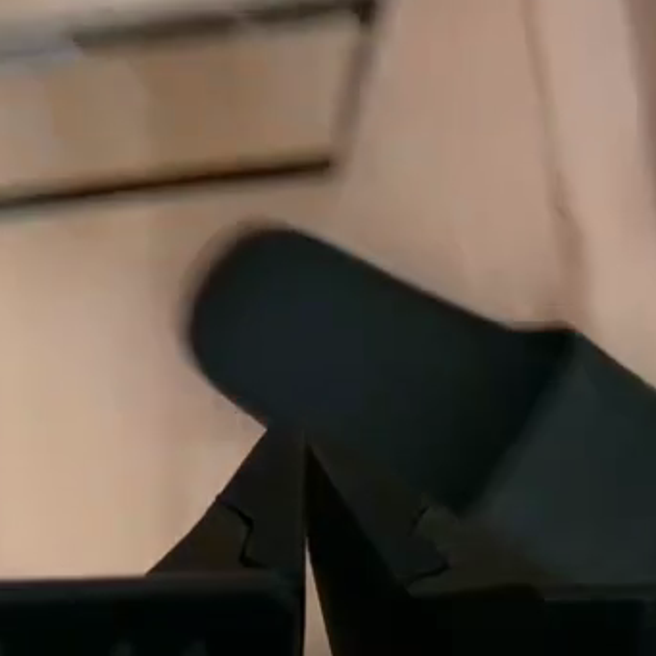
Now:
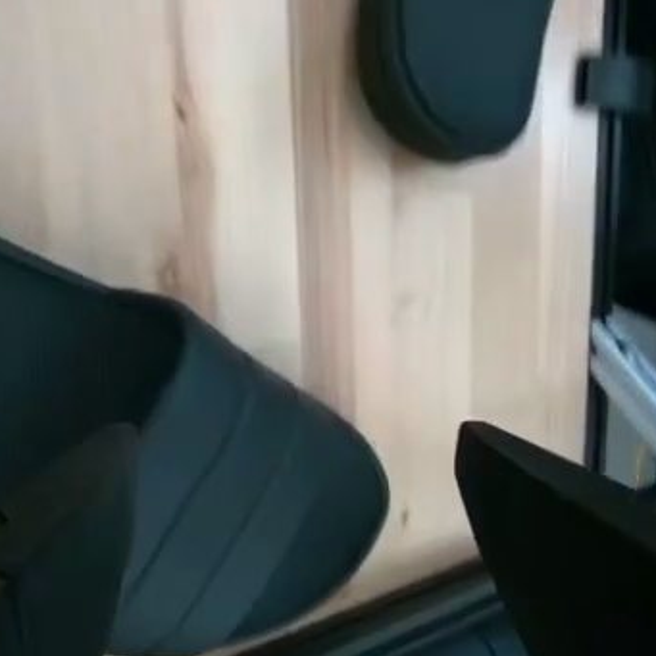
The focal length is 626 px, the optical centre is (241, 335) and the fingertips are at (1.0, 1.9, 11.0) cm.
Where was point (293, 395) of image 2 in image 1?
out of view
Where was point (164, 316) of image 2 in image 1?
[549, 340]
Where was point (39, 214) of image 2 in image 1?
[456, 278]
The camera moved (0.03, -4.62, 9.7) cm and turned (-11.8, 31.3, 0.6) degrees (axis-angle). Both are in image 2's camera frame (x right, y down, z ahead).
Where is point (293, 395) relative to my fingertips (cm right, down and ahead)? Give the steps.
In image 1: out of view, so can't triangulate
Depth ≈ 20.1 cm
Right of the camera = (x - centre x) * depth / focal length = (293 - 241) * 20.1 / 626 = 1.7 cm
Down from the camera = (y - centre y) * depth / focal length = (395 - 335) * 20.1 / 626 = 1.9 cm
Offset = (right, down, depth) - fingertips = (1.7, 1.9, 20.1) - (1.0, 1.9, 11.0) = (0.7, 0.0, 9.1) cm
Between the fingers? no
